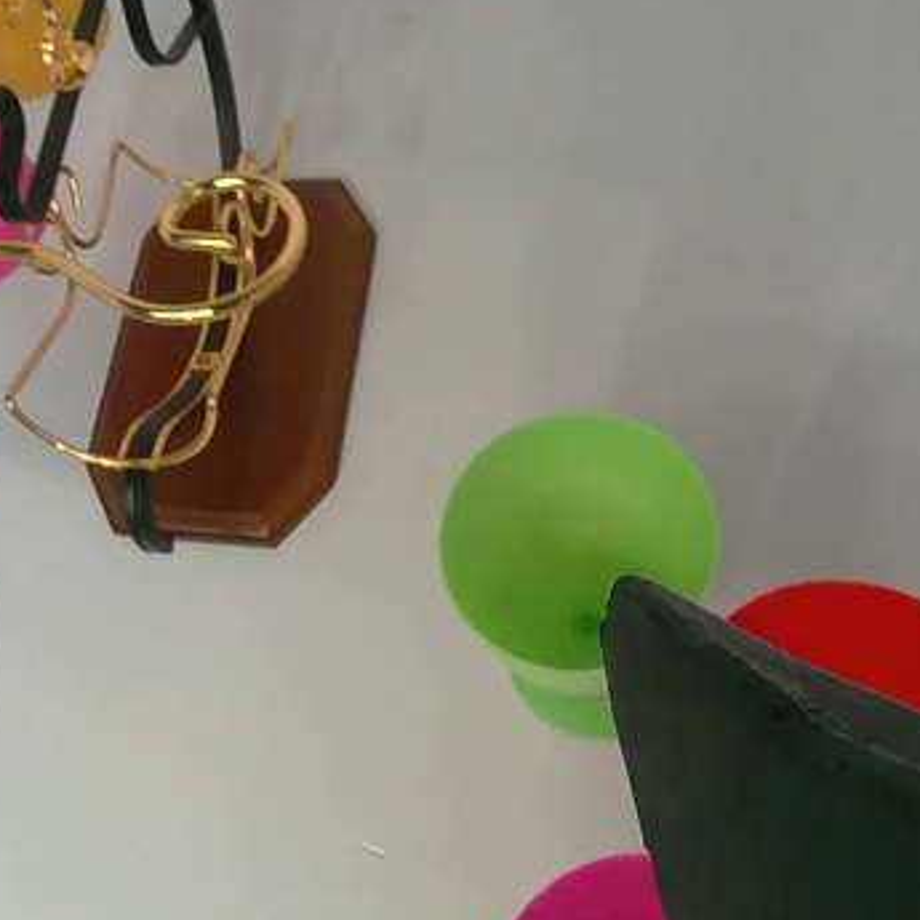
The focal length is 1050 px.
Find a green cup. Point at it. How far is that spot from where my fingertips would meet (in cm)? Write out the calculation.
Where the fingertips would meet: pixel (294, 595), depth ≈ 14.9 cm
Green cup: pixel (580, 502), depth ≈ 35.7 cm
Forward = object depth - fingertip depth = 35.7 - 14.9 = 20.8 cm
Right of the fingertips ≈ 9.5 cm
Down from the fingertips ≈ -0.8 cm
Distance = √(forward² + right² + down²) = √(20.8² + 9.5² + (-0.8)²) = 22.9 cm
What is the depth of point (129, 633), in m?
0.529
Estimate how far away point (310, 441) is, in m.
0.526
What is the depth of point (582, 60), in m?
0.589
